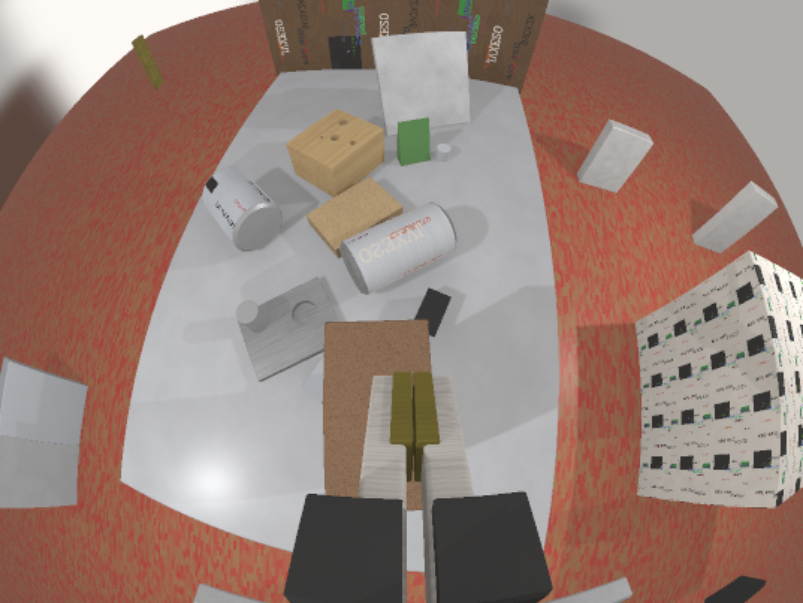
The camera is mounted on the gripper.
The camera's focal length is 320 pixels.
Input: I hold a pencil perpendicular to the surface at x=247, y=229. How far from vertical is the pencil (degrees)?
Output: 89 degrees
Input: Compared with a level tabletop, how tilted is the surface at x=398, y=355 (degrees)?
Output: 0 degrees
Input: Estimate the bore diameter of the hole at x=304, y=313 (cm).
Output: 3cm
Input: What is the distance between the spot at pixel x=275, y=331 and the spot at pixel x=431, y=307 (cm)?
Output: 18cm
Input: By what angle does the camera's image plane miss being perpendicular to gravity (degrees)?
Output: 22 degrees
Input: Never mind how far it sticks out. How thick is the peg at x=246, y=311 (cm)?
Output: 3cm
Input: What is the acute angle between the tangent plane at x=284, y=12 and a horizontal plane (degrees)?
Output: 90 degrees
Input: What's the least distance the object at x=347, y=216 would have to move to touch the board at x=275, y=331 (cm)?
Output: 4cm
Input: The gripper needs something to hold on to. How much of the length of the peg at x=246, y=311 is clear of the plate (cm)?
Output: 3cm
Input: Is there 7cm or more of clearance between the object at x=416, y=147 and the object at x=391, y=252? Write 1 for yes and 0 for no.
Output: 1
